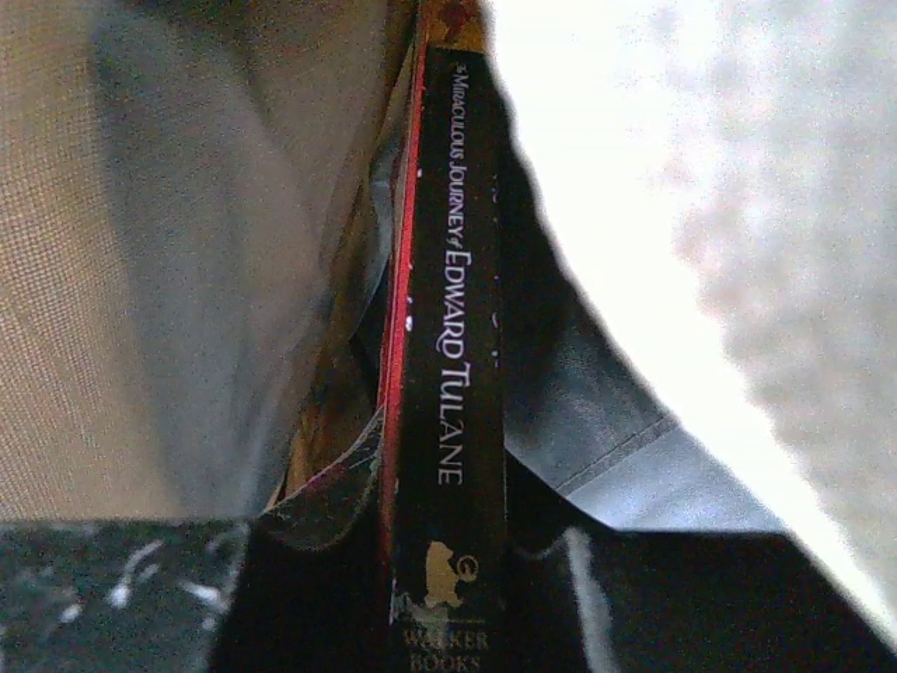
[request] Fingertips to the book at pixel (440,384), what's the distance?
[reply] I estimate 6.4 centimeters.
